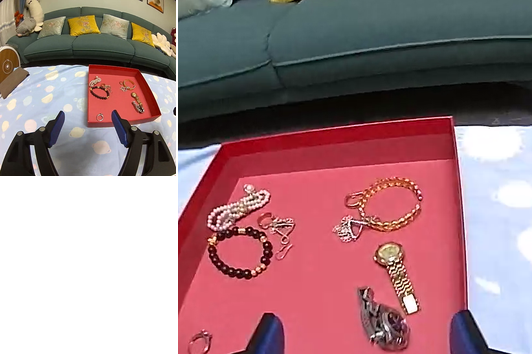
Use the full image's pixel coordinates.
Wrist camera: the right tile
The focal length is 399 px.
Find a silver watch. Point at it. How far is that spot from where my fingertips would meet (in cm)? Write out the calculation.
Where the fingertips would meet: at (368, 324), depth ≈ 12.9 cm
Silver watch: at (383, 320), depth ≈ 25.5 cm
Ahead = object depth - fingertip depth = 25.5 - 12.9 = 12.6 cm
Right of the fingertips ≈ 1.1 cm
Down from the fingertips ≈ 3.2 cm
Straight-line distance = √(ahead² + right² + down²) = √(12.6² + 1.1² + 3.2²) = 13.0 cm
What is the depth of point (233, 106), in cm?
106.8
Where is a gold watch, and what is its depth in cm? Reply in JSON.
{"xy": [397, 277], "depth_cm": 29.2}
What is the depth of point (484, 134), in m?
0.397
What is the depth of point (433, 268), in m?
0.298
